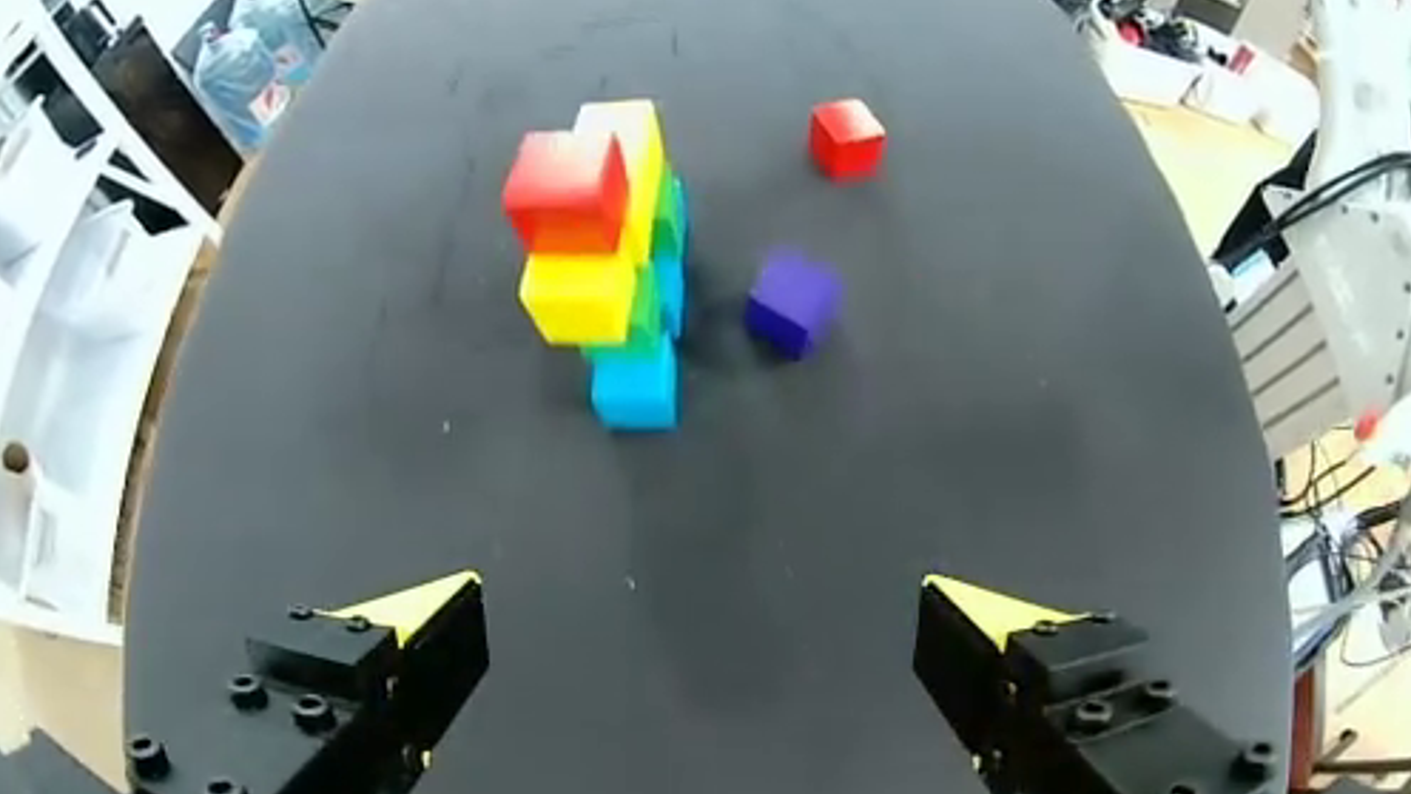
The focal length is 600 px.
Prompt: For the blue cube at 630,382 to end up at the red cube at 846,132, does it shift right or left? Return JSON.
Response: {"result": "right"}

Prompt: Relative to where the yellow cube at 573,294 is, is the red cube at 846,132 closer to the lens or farther from it? Return JSON.
Response: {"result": "farther"}

Prompt: Horizontal direction for moving the yellow cube at 573,294 to the purple cube at 795,297? (left/right)
Return JSON.
Response: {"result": "right"}

